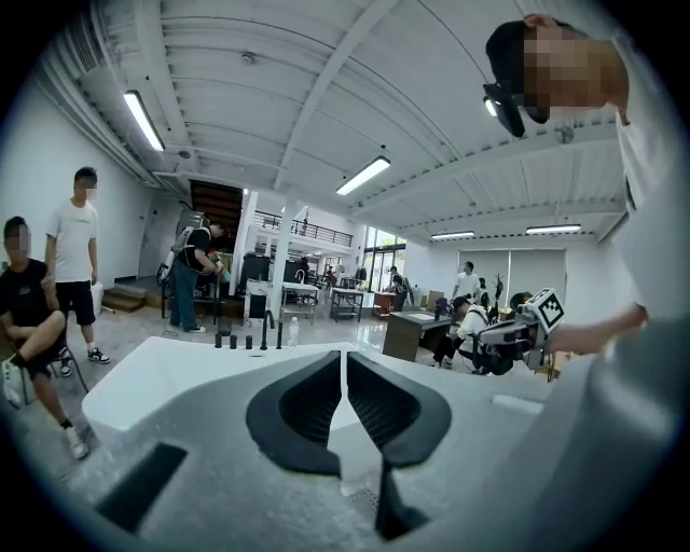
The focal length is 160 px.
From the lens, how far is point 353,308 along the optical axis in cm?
407.2

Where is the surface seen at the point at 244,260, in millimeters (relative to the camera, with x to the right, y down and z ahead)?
(-2084, -247, 3073)

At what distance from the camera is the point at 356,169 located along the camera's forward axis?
2.373 m

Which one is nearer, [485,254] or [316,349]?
[316,349]

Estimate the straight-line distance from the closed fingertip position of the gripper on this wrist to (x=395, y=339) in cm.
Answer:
191.1

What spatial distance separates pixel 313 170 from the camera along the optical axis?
8.273 ft

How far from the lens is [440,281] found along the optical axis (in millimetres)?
4740

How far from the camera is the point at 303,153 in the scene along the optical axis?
2.083 m

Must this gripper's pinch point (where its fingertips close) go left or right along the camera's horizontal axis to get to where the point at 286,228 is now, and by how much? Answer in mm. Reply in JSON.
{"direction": "left", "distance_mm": 1196}

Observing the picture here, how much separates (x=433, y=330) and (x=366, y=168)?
7.547ft

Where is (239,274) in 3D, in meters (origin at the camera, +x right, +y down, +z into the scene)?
(-2.307, 0.049, 3.237)

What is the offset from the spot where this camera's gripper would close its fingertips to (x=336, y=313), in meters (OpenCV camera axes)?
(-0.181, 0.911, 3.630)

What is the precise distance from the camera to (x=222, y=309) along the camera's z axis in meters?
2.650

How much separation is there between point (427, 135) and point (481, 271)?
441.5cm

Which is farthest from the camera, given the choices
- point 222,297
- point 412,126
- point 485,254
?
point 485,254

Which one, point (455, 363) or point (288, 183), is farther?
point (288, 183)

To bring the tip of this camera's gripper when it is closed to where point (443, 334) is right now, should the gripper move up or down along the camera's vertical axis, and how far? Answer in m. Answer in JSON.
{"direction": "down", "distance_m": 0.770}

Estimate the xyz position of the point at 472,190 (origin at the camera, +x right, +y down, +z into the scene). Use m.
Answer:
(2.193, -1.402, 2.173)

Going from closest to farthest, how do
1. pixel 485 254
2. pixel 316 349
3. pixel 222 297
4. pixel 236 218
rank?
pixel 316 349 → pixel 222 297 → pixel 236 218 → pixel 485 254

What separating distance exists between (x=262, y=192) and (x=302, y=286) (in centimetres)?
213.6

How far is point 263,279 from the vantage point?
3.261m

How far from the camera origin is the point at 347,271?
16.451 ft

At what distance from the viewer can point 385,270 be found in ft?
15.782

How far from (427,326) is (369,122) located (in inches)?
92.26

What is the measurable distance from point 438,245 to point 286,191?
4.738 meters

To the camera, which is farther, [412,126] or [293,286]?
[293,286]

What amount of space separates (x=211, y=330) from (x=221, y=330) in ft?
0.885
